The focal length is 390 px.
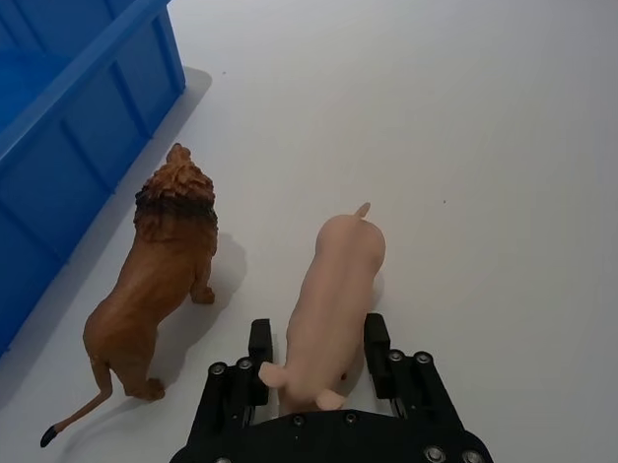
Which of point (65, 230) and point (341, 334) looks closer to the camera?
point (341, 334)

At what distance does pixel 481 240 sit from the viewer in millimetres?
212

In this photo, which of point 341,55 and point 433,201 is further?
point 341,55

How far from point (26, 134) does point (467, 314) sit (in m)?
0.21

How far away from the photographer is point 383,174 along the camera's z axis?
23.8 cm

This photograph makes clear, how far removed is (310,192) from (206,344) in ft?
0.34

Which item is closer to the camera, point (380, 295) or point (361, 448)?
point (361, 448)

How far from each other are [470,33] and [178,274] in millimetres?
313

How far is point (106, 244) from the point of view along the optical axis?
0.674ft

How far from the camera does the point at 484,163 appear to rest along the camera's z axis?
9.60 inches

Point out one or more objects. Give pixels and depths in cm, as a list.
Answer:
- bin wall (82, 113): 18.5 cm
- table (467, 143): 25.3 cm

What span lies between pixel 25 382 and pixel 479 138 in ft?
0.93

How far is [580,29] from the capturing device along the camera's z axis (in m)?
0.33

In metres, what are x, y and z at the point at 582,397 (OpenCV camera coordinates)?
(0.119, 0.072, 0.168)

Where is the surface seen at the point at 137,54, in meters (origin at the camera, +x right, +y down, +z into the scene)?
(-0.095, -0.098, 0.213)

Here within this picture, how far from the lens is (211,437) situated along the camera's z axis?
0.12m

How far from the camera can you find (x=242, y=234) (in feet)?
0.70

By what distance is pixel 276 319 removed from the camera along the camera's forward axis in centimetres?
18.6
